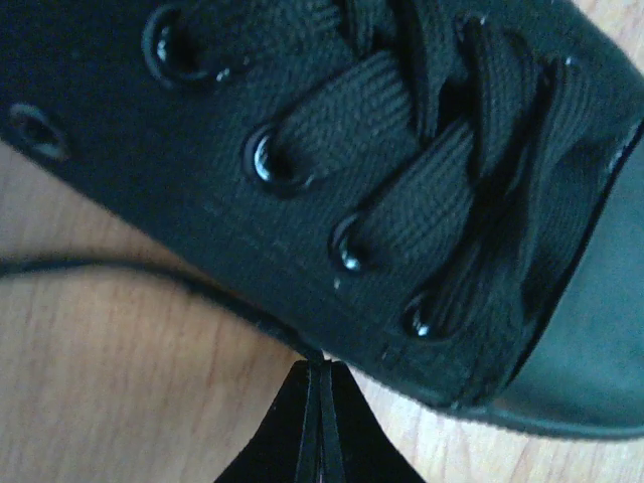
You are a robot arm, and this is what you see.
> camera to the surface at (546, 318) distance pls
I need it in cm.
6.6 cm
> Which is at less depth: the surface at (479, 439) or the eyelets seen at (272, 166)?
the eyelets seen at (272, 166)
> Depth order question: does the surface at (61, 205) come after the surface at (621, 155) going away from the camera? (yes/no)
yes
> What's the as-the-crow-flies distance from the eyelets seen at (272, 166) to the surface at (201, 350)? I need it in cm.
6.4 cm
